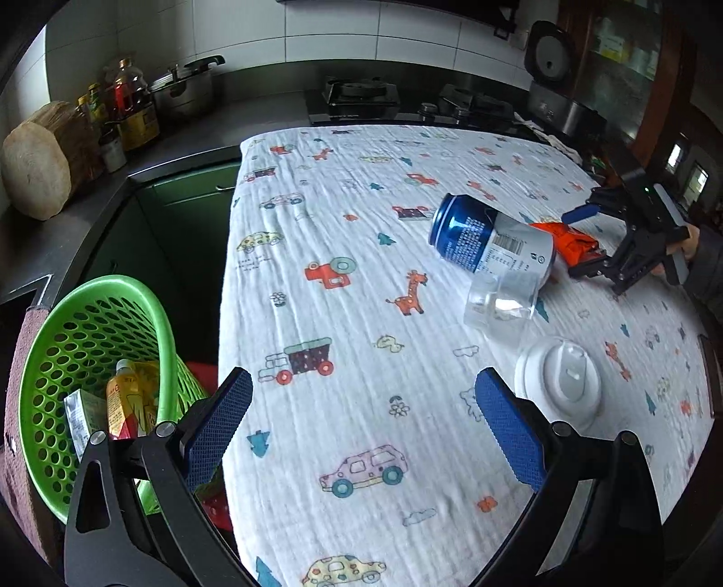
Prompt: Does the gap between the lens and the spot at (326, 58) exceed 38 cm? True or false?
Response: True

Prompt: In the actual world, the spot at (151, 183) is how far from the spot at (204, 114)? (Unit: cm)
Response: About 37 cm apart.

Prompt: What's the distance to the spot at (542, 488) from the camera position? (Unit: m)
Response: Depth: 0.04 m.

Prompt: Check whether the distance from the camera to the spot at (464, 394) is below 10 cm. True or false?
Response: False

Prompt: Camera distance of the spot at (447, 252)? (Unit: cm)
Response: Somewhere near 23 cm.

